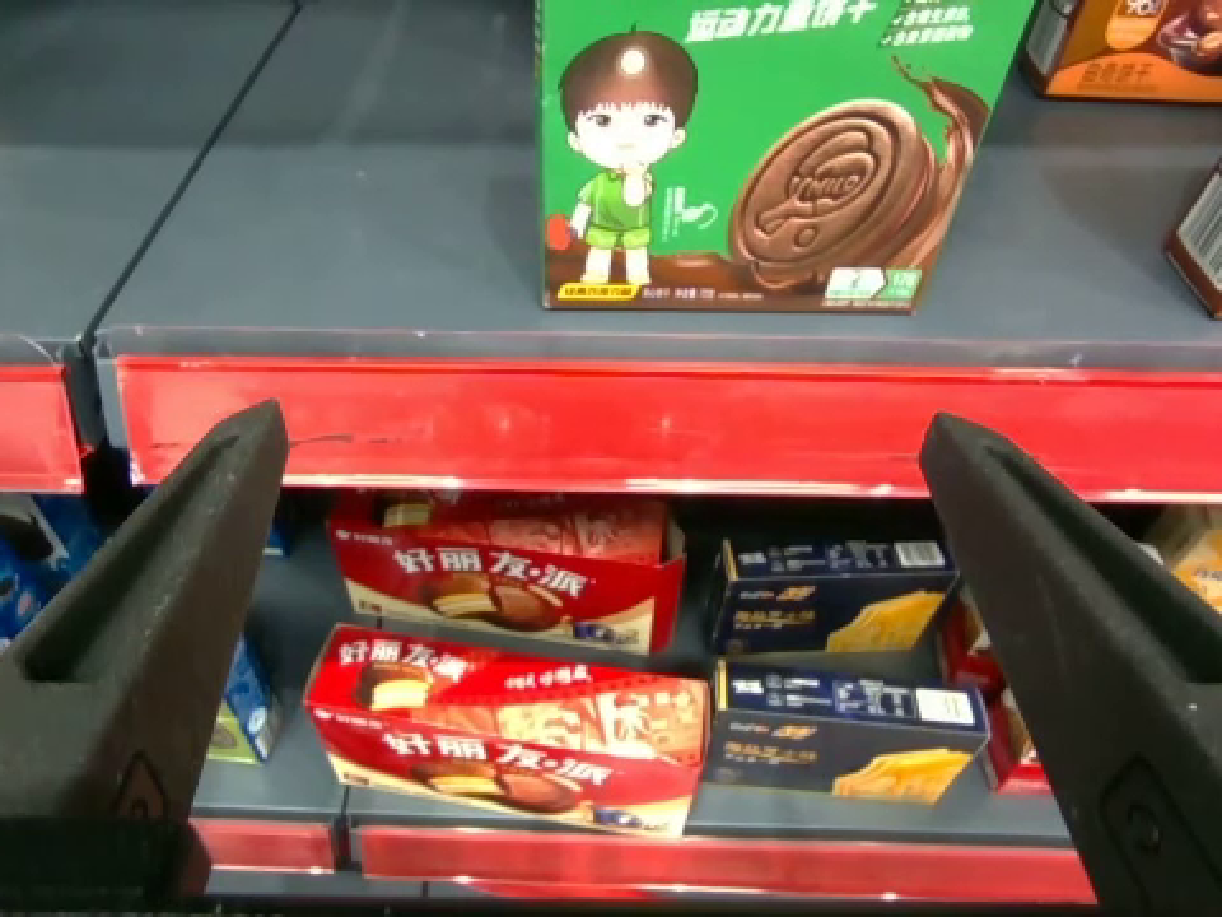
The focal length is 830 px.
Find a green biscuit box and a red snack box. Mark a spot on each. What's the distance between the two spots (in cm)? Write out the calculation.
Green biscuit box: at (762, 128), depth ≈ 20.7 cm
Red snack box: at (479, 727), depth ≈ 47.7 cm
Offset in the image plane ≈ 25.6 cm
Depth offset = 47.7 − 20.7 = 27.0 cm
Distance = √(offset in the image plane² + depth offset²) = √(25.6² + 27.0²) = 37.2 cm
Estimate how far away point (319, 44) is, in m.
0.406
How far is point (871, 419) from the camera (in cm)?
24.9
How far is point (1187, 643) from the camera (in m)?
0.080
